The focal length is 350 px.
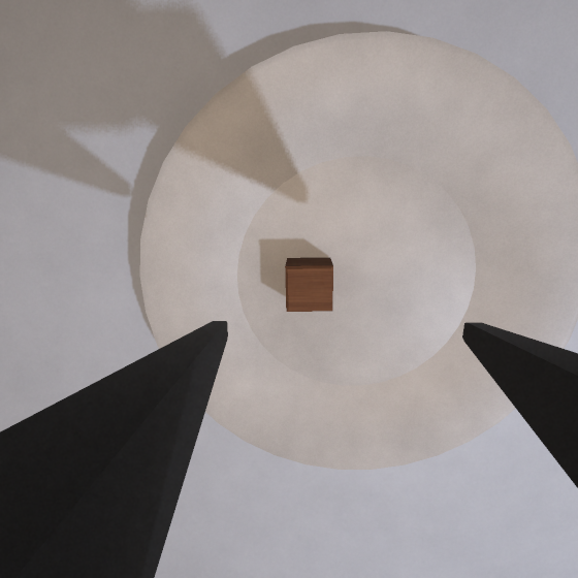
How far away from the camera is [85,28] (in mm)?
182

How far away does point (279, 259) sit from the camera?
20.7 centimetres

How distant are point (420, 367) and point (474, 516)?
0.443 feet

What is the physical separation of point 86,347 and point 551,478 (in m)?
0.335

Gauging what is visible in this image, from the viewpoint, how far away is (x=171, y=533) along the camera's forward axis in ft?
0.907

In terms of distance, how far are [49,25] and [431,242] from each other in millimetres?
236

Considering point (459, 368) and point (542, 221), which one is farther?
point (459, 368)

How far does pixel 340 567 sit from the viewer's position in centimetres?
27.9

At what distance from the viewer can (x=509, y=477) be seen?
0.248m

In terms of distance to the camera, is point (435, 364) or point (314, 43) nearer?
point (314, 43)

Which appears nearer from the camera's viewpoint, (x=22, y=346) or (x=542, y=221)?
(x=542, y=221)

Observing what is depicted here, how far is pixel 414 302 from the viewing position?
0.211m

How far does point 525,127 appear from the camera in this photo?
170 millimetres

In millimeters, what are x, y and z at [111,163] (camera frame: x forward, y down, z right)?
(200, -72, -101)

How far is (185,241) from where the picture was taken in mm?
197

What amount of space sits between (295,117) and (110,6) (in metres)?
0.110

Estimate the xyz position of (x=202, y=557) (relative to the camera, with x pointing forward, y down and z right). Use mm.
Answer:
(282, 217, -70)
